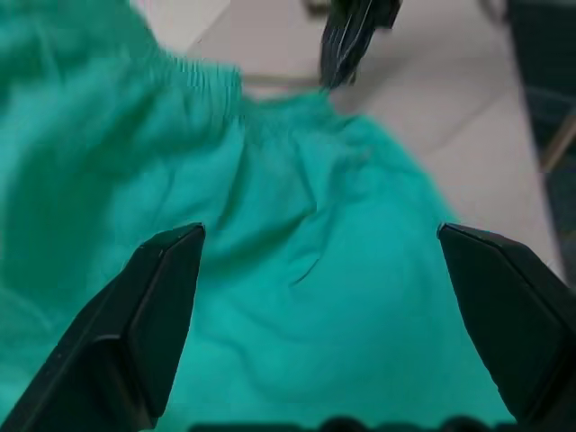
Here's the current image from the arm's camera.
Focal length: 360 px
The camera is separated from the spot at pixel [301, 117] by 30.1 cm.
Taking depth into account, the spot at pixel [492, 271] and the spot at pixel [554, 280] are 1.2 cm apart.
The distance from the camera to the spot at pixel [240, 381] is 18.2 cm.
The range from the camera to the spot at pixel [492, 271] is 7.9 cm.
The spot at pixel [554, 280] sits 6.8 cm from the camera.
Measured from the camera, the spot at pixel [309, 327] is 19.6 cm away.
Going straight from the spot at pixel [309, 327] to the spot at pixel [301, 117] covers 18.0 cm.
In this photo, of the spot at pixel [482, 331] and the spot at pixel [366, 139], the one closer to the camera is the spot at pixel [482, 331].
